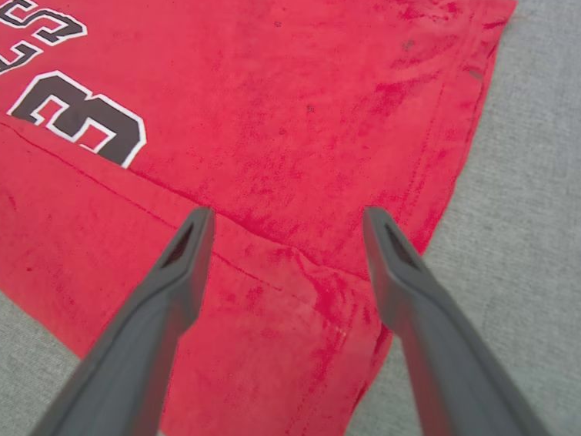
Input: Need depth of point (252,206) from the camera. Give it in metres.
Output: Approx. 0.173 metres.
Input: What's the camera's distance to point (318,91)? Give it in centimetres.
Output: Approx. 19.2 centimetres.
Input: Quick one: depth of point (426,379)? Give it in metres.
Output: Approx. 0.071 metres.
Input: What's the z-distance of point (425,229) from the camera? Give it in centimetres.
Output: Approx. 16.5 centimetres.
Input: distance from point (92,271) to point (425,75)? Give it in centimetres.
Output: Approx. 18.5 centimetres.
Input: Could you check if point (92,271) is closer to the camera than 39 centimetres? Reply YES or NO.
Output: YES.
